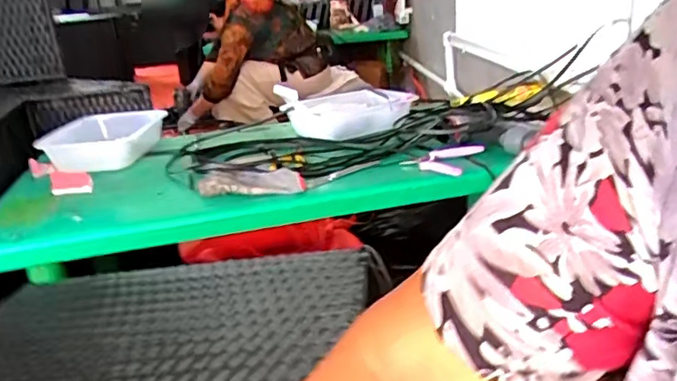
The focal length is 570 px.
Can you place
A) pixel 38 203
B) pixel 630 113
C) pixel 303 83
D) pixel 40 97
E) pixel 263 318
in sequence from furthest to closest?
pixel 303 83 → pixel 40 97 → pixel 38 203 → pixel 263 318 → pixel 630 113

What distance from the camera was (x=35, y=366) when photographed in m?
0.60

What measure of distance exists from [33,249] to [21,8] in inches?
30.34

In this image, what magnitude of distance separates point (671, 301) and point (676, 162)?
6.3 cm

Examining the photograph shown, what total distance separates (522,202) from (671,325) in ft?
0.25

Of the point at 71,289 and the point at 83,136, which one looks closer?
the point at 71,289

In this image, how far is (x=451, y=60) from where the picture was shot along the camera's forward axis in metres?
2.28

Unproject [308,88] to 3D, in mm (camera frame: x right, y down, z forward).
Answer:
(-145, -492, 2761)

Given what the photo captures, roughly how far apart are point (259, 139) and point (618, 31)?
0.76m

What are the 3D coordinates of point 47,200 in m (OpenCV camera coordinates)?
(-0.524, 0.018, 1.032)

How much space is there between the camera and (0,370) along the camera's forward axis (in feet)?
1.94

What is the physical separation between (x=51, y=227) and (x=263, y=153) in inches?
16.92

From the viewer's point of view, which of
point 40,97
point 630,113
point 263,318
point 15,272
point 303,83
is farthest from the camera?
point 303,83

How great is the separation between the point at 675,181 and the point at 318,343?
40.4cm

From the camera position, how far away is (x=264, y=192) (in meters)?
0.97

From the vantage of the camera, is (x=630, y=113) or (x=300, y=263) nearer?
(x=630, y=113)

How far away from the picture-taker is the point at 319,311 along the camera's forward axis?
0.62 m

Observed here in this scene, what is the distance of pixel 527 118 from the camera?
3.818 feet

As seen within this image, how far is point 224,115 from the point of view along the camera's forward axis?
253.6 centimetres

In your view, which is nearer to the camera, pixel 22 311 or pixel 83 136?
pixel 22 311

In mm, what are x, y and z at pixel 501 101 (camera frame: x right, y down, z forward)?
(375, -205, 1313)

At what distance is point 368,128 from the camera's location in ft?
4.29

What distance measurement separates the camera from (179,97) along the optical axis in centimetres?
256.8
